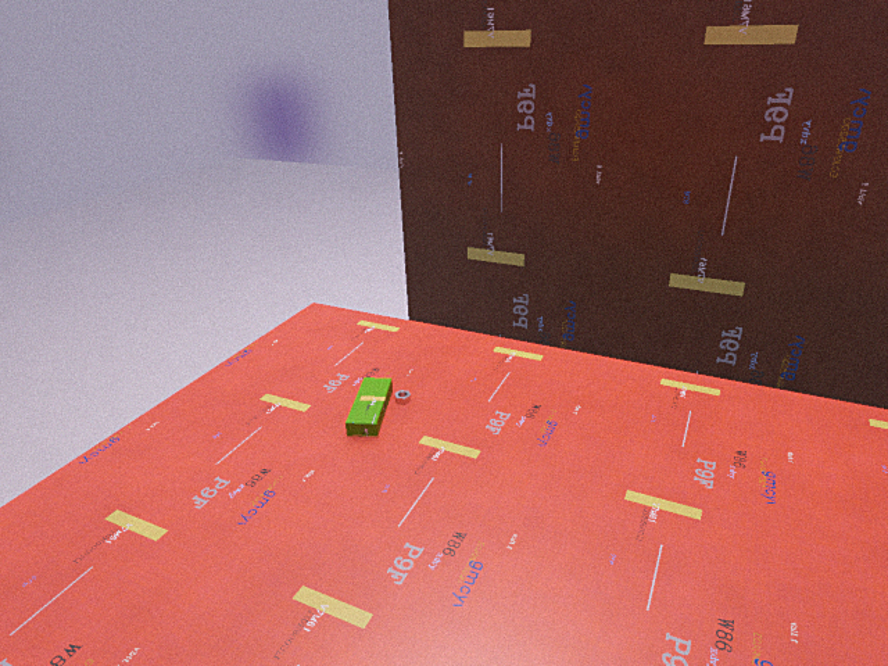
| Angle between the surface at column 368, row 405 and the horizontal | 0° |
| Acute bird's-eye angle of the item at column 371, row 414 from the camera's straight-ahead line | 7° |
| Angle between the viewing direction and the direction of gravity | 62° |
